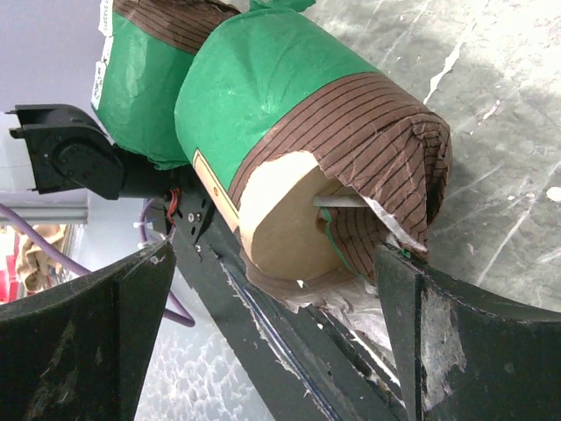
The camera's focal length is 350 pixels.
* **far object the spot at pixel [222, 404] vs the spot at pixel [12, 150]:** spot at pixel [222, 404]
* **spatial distance the spot at pixel [222, 404] to the spot at pixel [281, 349] (centimetres):** 11.5
* **the spot at pixel [370, 360] z-depth (centimetres):** 22.6
* **which farther the spot at pixel [475, 240] vs the spot at pixel [281, 349]:** spot at pixel [281, 349]
* **range to the spot at pixel [328, 387] (centimetres):** 24.7
* **the spot at pixel [141, 367] camera range (centimetres):** 11.7
